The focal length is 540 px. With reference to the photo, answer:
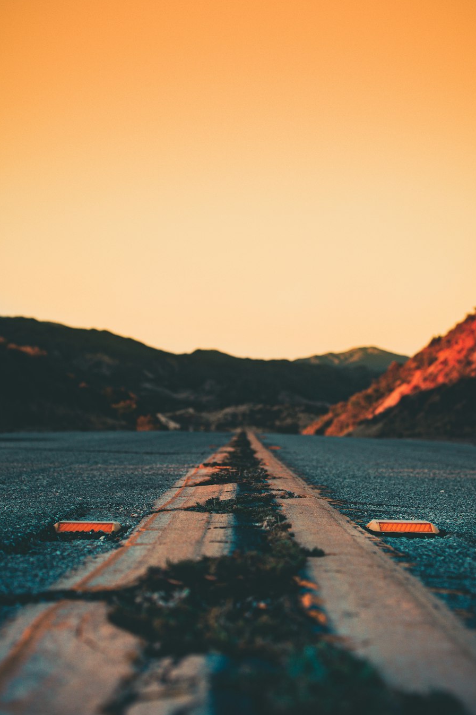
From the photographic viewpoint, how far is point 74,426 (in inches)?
1343

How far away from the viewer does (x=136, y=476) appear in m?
8.56

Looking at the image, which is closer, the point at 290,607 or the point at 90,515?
the point at 290,607

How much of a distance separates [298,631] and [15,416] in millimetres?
29901

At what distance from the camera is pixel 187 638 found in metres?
2.13

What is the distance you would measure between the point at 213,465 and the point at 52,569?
7.06 metres

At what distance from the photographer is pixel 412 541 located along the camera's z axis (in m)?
4.21

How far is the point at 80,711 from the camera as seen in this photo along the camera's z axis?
1645mm

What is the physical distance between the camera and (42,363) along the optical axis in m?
43.3

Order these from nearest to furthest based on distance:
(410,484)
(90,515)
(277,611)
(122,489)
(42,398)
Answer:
(277,611)
(90,515)
(122,489)
(410,484)
(42,398)

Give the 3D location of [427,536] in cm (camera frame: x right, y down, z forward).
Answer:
(156, 147, 441)

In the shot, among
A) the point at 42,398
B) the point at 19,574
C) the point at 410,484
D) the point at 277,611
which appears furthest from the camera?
the point at 42,398

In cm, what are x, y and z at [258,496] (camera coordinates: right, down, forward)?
(23, 158, 606)

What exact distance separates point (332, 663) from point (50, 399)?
3779 cm

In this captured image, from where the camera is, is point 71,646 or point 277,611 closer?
point 71,646

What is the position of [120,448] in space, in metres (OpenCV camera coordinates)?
(-3.55, 2.75, 16.19)

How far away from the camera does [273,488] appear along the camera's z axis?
6.87 m

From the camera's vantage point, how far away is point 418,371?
1774 inches

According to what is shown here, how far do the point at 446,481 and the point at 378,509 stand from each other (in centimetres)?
361

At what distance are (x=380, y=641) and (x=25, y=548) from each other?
2.62m

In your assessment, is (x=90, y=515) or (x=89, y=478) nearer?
(x=90, y=515)

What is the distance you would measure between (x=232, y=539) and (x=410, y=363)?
4886cm

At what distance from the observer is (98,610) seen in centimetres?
247
